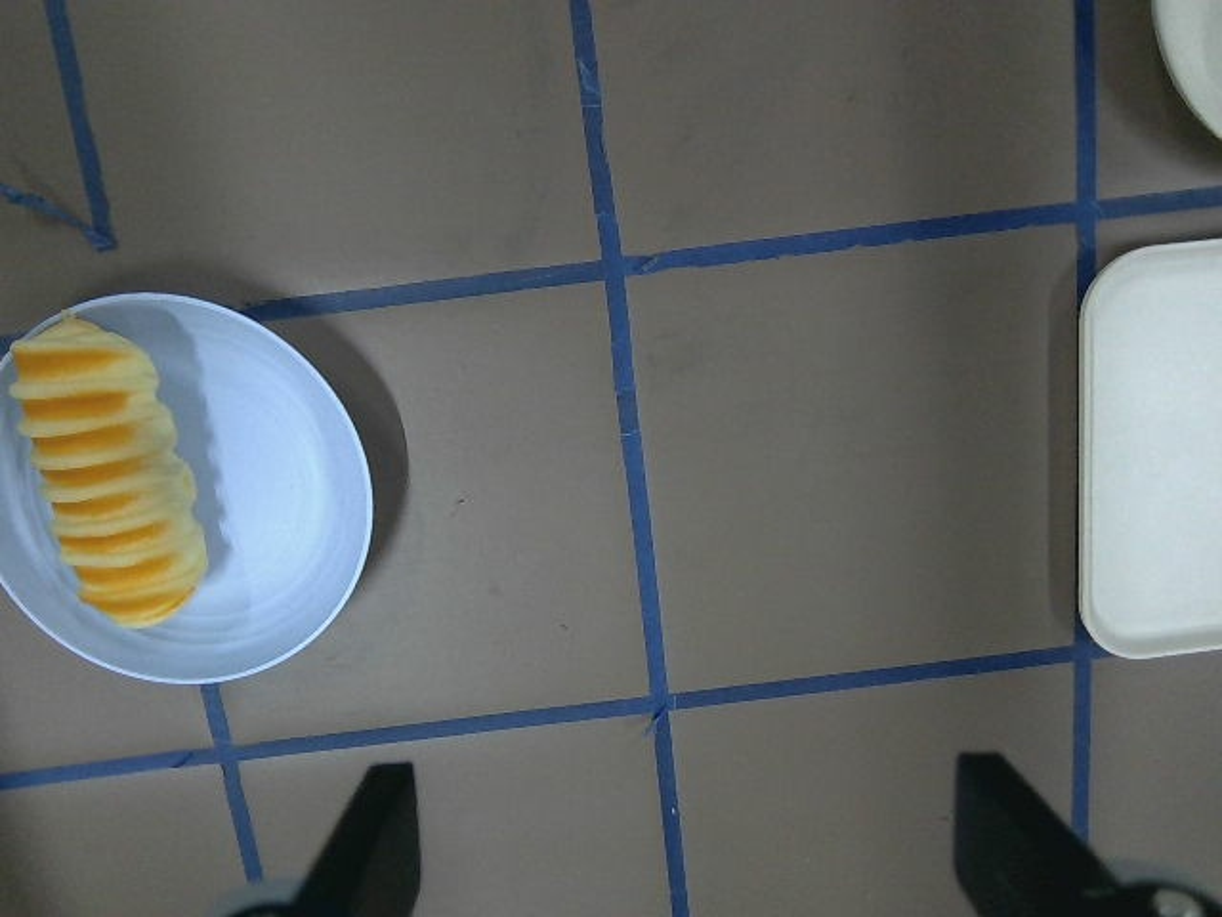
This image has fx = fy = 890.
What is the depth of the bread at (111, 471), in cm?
42.7
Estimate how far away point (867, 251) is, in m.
0.444
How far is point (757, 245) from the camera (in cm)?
44.2
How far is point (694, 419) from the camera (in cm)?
46.1
